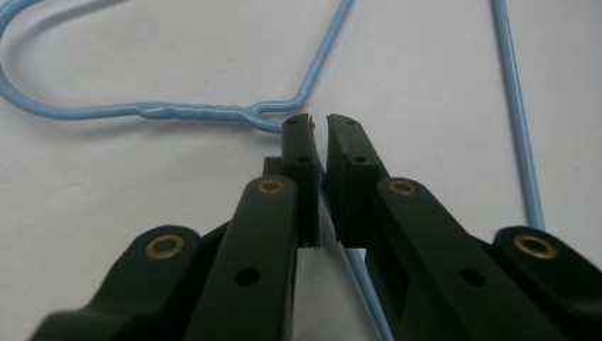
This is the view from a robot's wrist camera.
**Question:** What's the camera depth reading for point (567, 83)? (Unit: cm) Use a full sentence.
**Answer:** Along the camera's viewing axis, point (567, 83) is 14.8 centimetres out.

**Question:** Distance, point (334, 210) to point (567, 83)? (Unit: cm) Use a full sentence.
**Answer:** The direct distance between point (334, 210) and point (567, 83) works out to 14.4 centimetres.

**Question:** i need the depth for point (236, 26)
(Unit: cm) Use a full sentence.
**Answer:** The distance between the lens and point (236, 26) is 12.1 centimetres.

